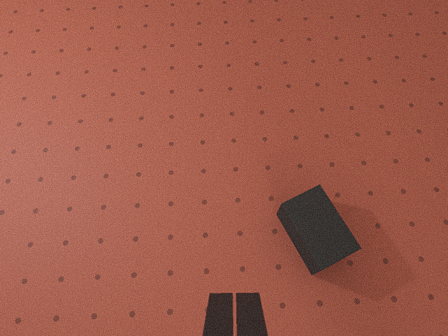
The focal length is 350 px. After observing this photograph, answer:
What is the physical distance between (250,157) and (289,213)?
8.5 cm

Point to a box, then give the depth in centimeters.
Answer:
[317,229], 29.3 centimeters

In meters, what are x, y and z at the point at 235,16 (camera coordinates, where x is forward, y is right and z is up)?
(0.437, 0.014, 0.189)

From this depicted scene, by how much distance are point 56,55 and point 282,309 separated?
0.38 m

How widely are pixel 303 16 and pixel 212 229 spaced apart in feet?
0.95

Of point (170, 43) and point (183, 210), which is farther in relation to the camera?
point (170, 43)

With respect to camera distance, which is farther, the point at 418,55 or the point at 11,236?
the point at 418,55

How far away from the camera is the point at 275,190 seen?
1.136 feet

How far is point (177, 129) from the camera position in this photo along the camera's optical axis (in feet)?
1.23

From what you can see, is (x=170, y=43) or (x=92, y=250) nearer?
(x=92, y=250)

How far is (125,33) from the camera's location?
1.405 feet

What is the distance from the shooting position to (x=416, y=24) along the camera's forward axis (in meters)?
0.43

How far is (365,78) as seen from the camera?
0.40m

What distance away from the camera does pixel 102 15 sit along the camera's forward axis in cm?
44.0

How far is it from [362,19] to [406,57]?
73mm

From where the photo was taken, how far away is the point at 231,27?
1.411 feet

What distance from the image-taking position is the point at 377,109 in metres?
0.38

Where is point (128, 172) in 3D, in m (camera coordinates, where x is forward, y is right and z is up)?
(0.356, -0.097, -0.005)
